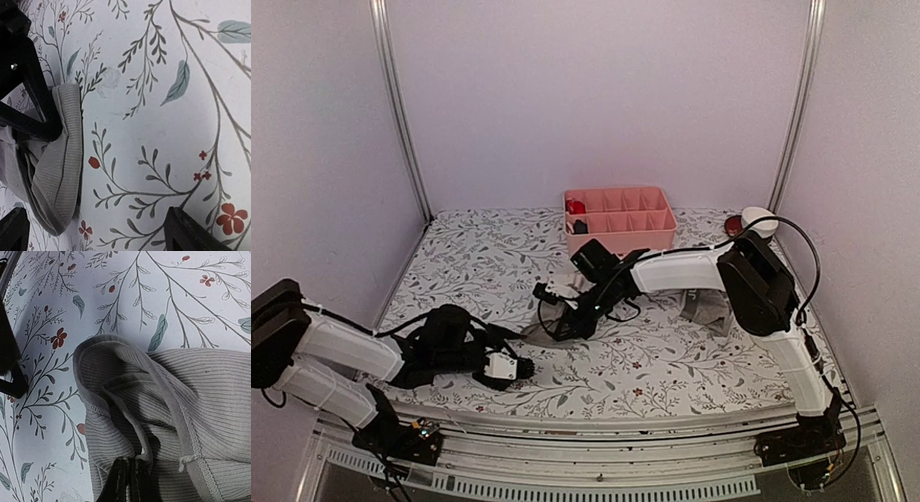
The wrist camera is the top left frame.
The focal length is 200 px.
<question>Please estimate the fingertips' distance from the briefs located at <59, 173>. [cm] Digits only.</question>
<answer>5.7</answer>
